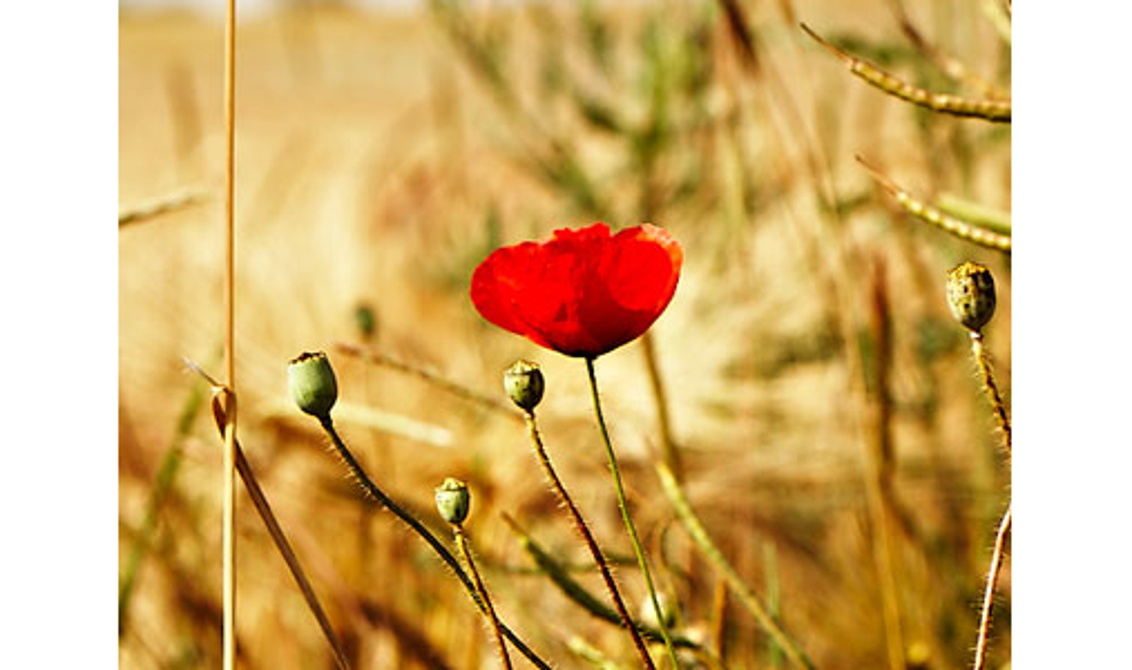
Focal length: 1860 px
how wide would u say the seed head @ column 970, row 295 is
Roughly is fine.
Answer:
Probably around 1 cm.
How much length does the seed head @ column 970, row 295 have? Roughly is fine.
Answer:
close to 2 cm
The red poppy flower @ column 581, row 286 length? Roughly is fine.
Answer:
Around 6 cm, longest side.
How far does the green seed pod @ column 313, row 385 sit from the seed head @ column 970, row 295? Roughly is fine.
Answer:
Roughly 18 cm in a straight line.
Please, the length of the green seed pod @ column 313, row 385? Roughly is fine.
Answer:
It's about 2 cm long.
